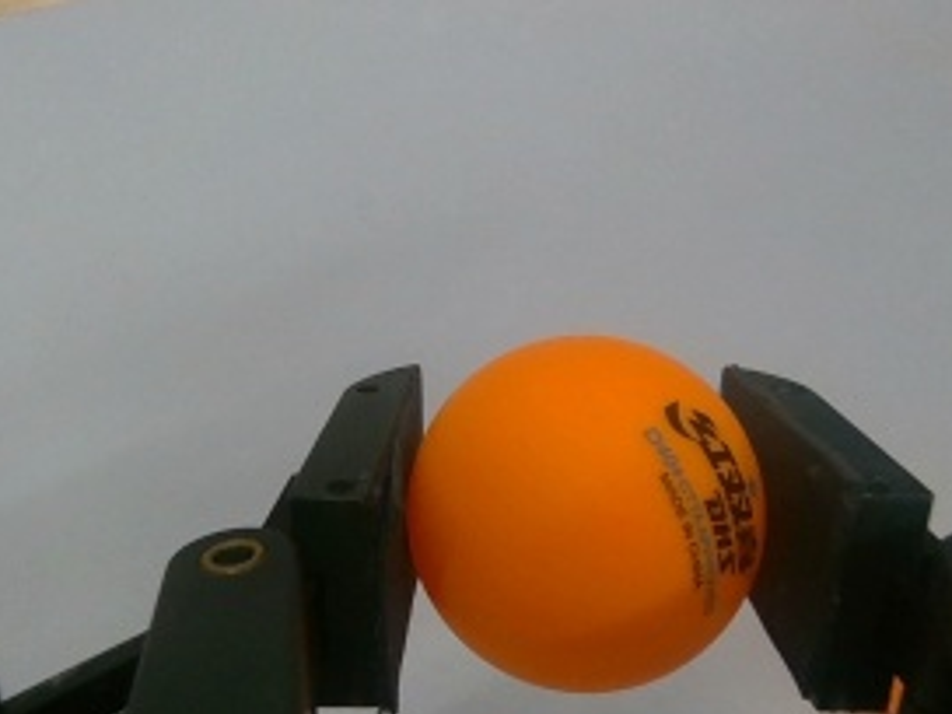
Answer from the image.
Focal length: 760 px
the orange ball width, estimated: 1.6 inches.
